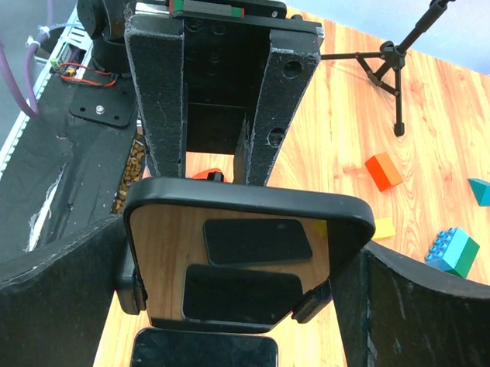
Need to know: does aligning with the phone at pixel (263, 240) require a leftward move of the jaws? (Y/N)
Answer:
N
